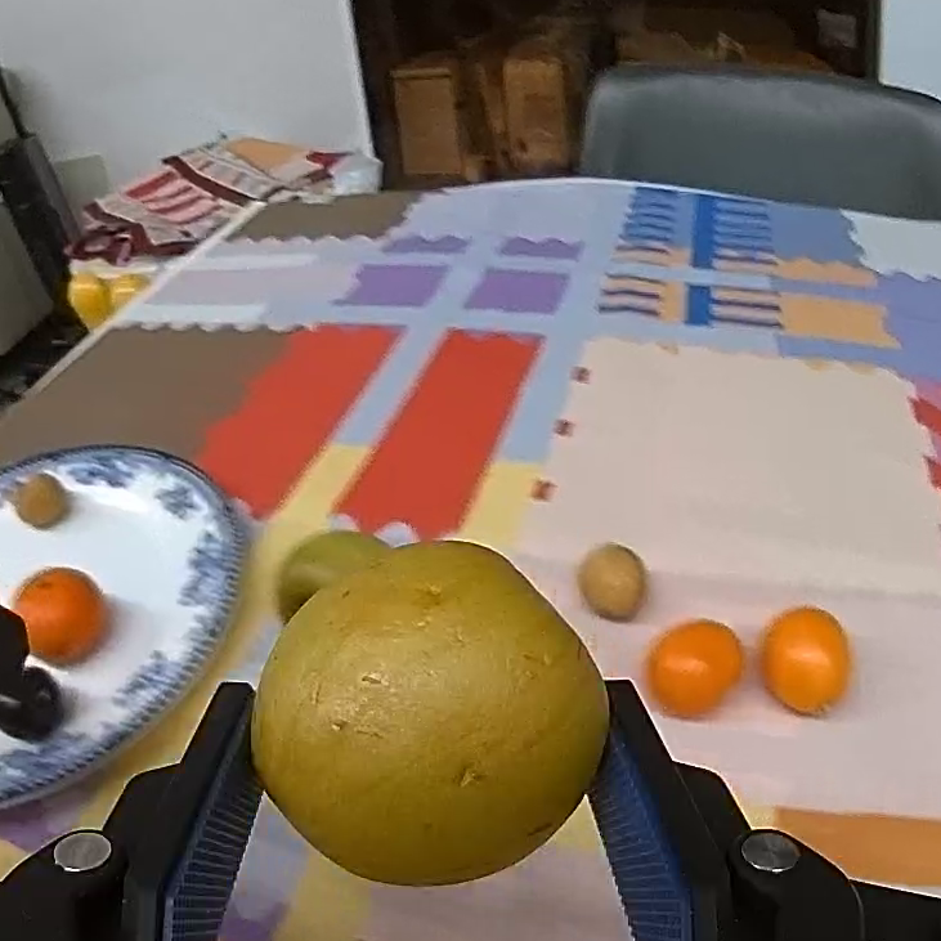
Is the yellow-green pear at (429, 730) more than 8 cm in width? No.
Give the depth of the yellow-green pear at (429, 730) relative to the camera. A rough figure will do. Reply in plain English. That's 9 cm.
